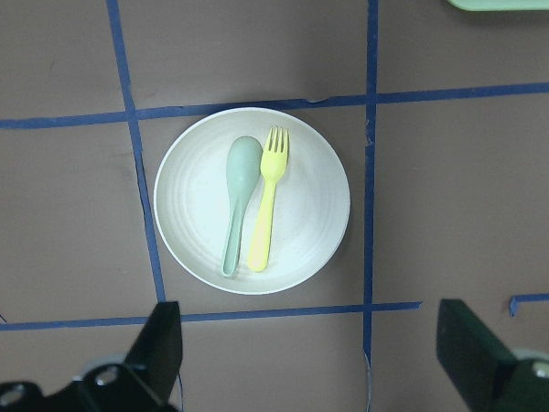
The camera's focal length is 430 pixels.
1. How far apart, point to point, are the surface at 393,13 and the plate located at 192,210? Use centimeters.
28.0 centimeters
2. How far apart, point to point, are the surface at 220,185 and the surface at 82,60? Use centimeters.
17.9 centimeters
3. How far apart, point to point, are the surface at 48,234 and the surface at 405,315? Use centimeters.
41.6 centimeters
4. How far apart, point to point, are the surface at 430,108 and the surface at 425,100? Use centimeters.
1.0 centimeters
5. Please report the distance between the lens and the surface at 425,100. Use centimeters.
42.6 centimeters
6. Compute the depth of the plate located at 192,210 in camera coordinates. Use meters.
0.464 meters
